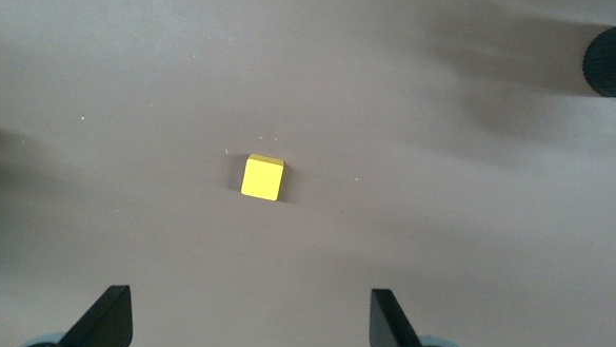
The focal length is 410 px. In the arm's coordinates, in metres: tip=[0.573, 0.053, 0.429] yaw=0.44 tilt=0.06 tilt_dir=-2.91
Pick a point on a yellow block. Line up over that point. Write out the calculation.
Yellow block: at (263, 172)
Where the gripper would land: (289, 161)
Error right in the picture ≈ -0.034 m
Error up in the picture ≈ -0.009 m
Picture right, in the arm's axes = (cos(yaw), sin(yaw)) = (cos(0.44), sin(0.44)) = (0.905, 0.426)
Picture up, in the arm's axes = (-sin(yaw), cos(yaw)) = (-0.426, 0.905)
Move = error right · picture right + error up · picture up = -0.034 · (0.905, 0.426) + (-0.009) · (-0.426, 0.905) = (-0.027, -0.023) m
Target = tip + move = (0.573, 0.053) + (-0.027, -0.023) = (0.546, 0.030) m
Distance to move = √((-0.027)² + (-0.023)²) = 0.035 m
Lined up before moving (within 0.02 m)? 0.035 ≥ 0.02, so no
